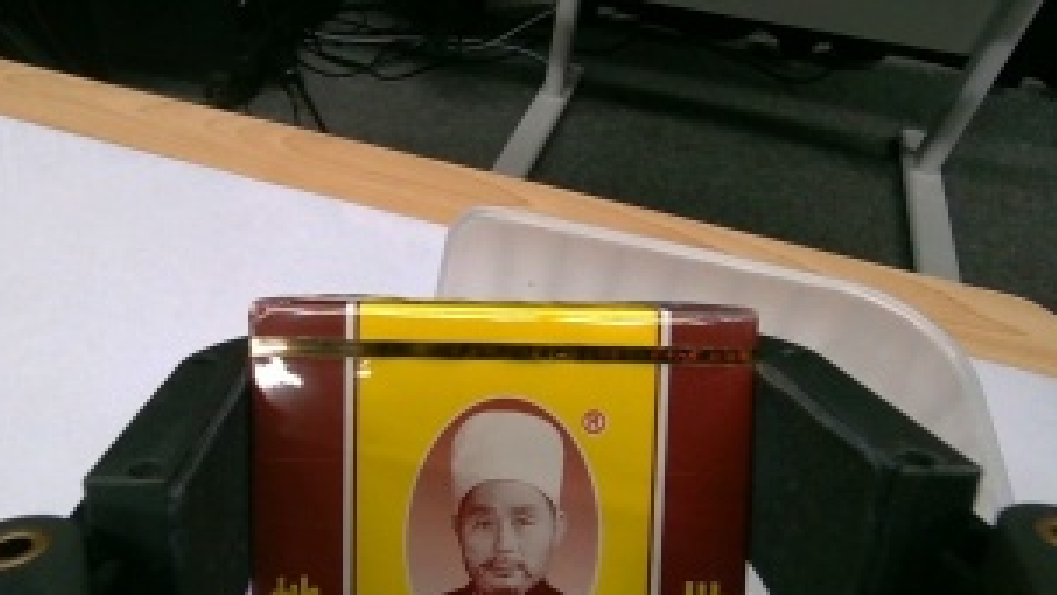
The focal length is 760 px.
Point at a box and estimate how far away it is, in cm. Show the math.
Pixel: (498, 446)
Opposite edges: (253, 524), (747, 524)
Apparent span = 747 − 253 = 494 px
Actual span ≈ 5.1 cm
Depth = focal length × actual span ÷ apparent span = 760 × 5.1 ÷ 494 = 7.8 cm
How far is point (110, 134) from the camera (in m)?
0.407
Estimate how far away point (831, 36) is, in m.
1.823
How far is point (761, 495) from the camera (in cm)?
7.8
